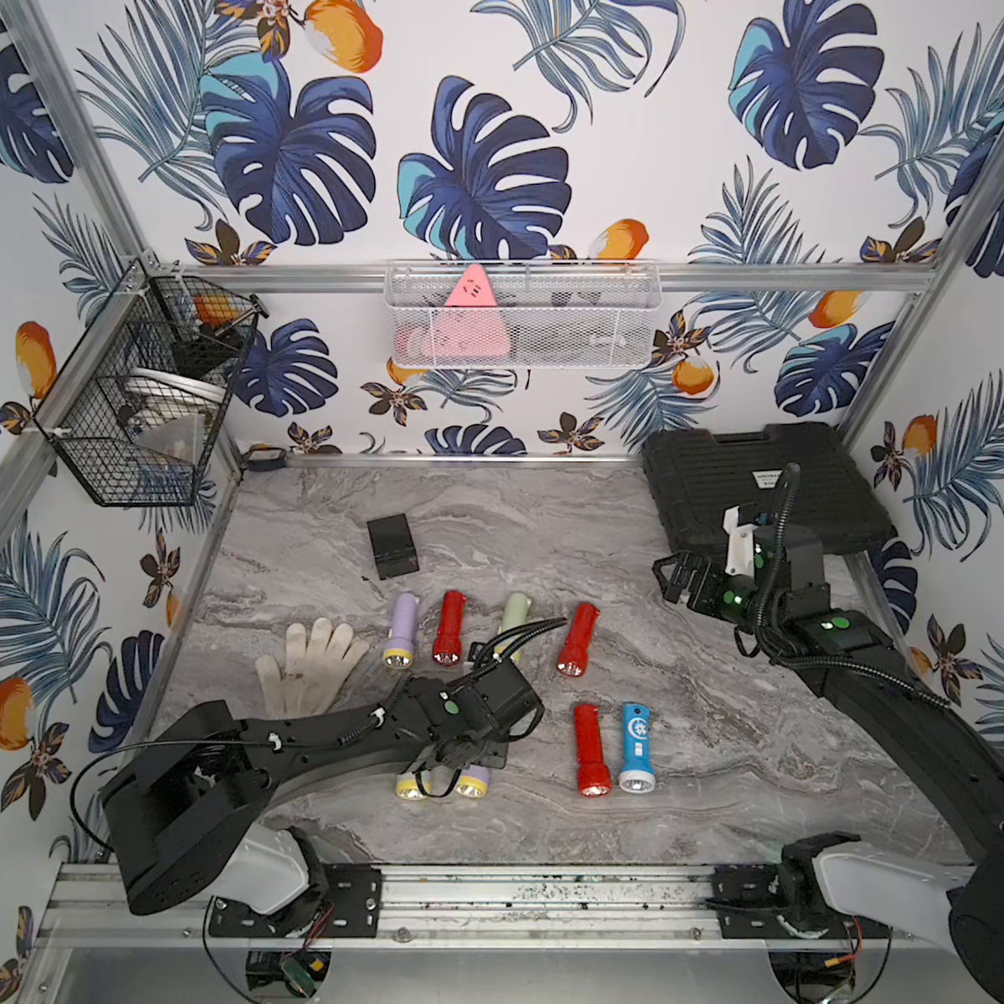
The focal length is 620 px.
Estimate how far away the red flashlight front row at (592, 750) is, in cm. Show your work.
Physical size: about 12.4 cm
Edge pixels: (586, 703), (598, 796)
Apparent size = sqrt((598 - 586)^2 + (796 - 703)^2) = 94 px
Depth = focal length * physical size / apparent size = 620 * 12.4 / 94 = 81.8 cm
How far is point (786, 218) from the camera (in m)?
0.90
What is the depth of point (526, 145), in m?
0.82
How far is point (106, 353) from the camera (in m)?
0.82
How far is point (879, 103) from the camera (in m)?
0.79
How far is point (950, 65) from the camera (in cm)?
75.7
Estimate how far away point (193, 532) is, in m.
1.14
